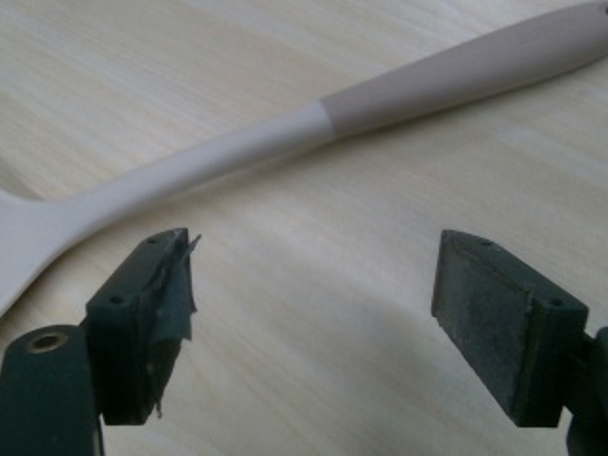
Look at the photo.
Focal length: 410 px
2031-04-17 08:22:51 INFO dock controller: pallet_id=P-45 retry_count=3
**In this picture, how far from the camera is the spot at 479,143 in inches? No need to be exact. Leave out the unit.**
6

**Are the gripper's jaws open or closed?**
The gripper's jaws are open, with a wide gap between them.

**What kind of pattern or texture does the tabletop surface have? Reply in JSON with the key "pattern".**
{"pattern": "wood grain"}

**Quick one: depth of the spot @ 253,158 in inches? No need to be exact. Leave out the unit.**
6

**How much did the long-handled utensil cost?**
Can't tell from the photo.

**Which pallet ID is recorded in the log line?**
The pallet ID recorded in the log line is P-45.

